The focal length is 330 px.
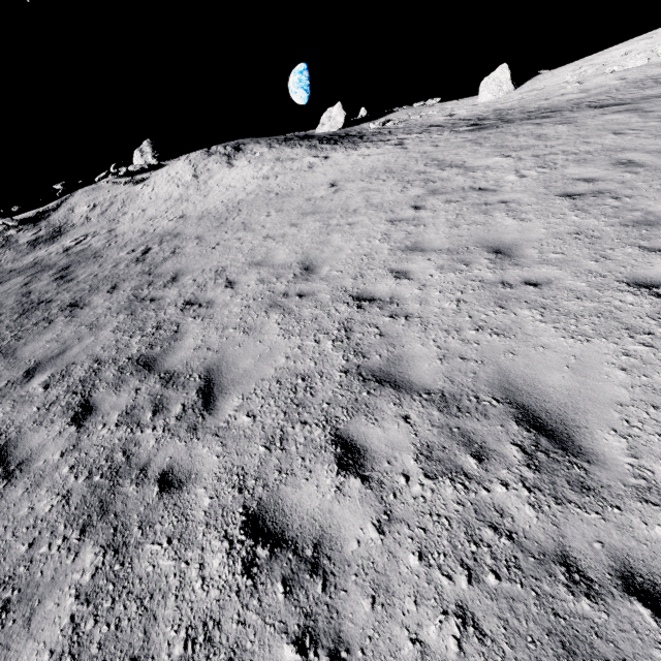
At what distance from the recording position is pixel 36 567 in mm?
3076

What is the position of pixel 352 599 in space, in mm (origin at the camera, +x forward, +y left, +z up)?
(2428, -163, -1976)

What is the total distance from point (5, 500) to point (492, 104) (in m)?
35.9

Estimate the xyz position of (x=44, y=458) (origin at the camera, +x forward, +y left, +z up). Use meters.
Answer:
(4.26, 3.68, -1.64)

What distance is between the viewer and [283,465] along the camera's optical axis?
350 cm

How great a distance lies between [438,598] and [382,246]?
689cm

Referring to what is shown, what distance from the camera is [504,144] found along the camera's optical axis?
43.6ft

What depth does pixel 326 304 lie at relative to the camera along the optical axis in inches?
247

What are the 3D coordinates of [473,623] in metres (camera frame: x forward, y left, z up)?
(2.19, -0.95, -1.94)

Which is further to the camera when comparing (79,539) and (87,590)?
(79,539)

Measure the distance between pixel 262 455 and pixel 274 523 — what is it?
0.78 meters

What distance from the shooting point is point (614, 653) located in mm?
1966

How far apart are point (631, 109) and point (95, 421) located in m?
19.4

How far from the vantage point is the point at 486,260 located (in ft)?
20.5

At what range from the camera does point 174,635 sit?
246 centimetres

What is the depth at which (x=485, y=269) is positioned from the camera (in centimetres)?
600

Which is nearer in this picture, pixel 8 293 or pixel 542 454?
pixel 542 454

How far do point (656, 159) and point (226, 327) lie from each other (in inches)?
431

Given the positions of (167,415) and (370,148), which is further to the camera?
(370,148)

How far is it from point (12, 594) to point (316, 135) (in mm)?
34299

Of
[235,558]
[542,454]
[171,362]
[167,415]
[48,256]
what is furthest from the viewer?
[48,256]

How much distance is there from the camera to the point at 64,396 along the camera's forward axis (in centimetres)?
537

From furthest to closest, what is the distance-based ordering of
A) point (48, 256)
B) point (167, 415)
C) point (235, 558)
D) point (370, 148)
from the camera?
point (370, 148), point (48, 256), point (167, 415), point (235, 558)
